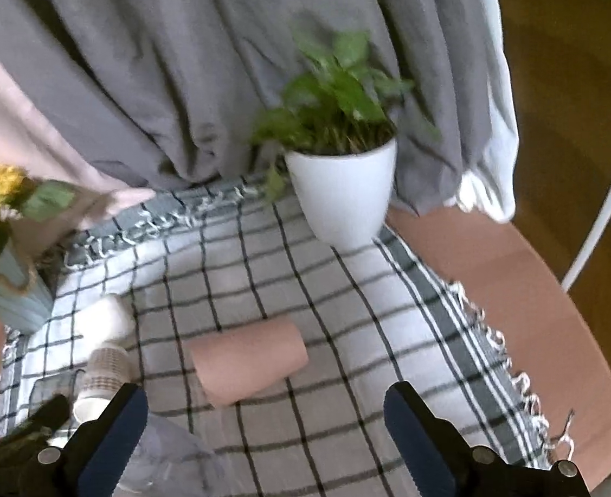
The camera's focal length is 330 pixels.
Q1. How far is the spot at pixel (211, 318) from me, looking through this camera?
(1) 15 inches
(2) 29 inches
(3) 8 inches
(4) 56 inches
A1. 1

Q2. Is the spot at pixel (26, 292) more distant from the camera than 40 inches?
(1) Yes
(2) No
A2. 2

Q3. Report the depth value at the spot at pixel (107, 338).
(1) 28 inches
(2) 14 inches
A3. 2

